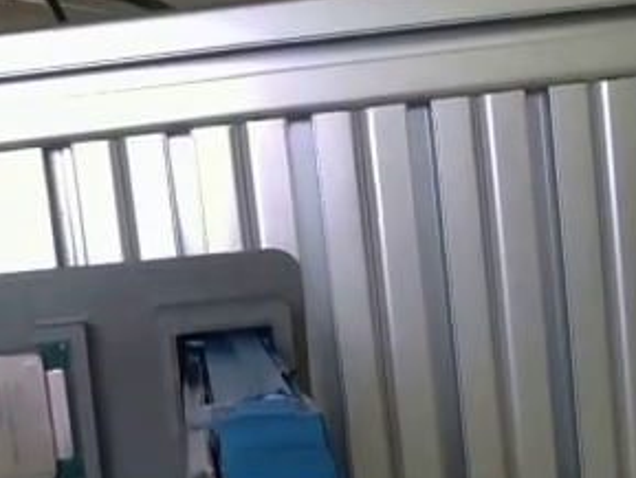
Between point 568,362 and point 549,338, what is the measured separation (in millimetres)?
11

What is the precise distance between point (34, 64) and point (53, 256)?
6.2 cm

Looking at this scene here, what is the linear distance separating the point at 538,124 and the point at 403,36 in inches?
2.14

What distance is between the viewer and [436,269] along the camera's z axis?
0.301 meters

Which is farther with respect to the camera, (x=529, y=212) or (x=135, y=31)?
(x=529, y=212)

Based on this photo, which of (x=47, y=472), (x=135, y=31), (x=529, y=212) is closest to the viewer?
(x=47, y=472)

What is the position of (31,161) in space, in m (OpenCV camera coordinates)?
(-0.093, -0.025, 0.277)

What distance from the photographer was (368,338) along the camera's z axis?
295 millimetres

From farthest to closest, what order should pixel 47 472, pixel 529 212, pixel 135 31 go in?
pixel 529 212 → pixel 135 31 → pixel 47 472

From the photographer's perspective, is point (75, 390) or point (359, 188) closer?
point (75, 390)

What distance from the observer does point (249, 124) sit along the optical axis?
0.950 feet

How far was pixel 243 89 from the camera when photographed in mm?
289

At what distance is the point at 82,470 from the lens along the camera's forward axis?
0.264 meters

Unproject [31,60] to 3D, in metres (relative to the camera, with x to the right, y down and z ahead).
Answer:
(-0.092, -0.058, 0.276)

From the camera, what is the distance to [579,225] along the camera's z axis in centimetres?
30.8

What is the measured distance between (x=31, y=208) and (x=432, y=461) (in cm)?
15.8

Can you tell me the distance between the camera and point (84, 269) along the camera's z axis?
0.904 ft

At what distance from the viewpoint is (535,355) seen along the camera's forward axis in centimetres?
30.5

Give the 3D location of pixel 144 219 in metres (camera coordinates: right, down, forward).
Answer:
(-0.057, -0.006, 0.283)

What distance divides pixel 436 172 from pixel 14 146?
0.140 m

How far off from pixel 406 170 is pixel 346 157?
0.020 metres

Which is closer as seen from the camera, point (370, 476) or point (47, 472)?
point (47, 472)

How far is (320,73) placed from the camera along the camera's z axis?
11.55 inches
